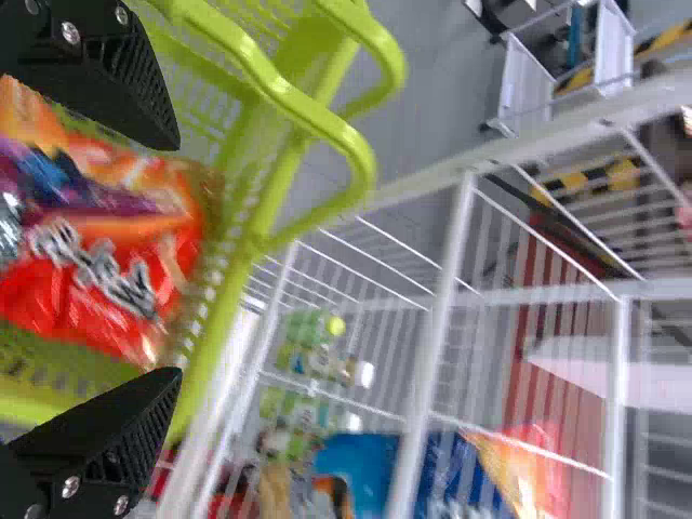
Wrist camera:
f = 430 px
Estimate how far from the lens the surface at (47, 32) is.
I'd say 9.5 cm.

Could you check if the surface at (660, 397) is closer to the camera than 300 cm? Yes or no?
yes

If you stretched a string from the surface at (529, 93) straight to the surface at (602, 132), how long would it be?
Approximately 219.6 cm.

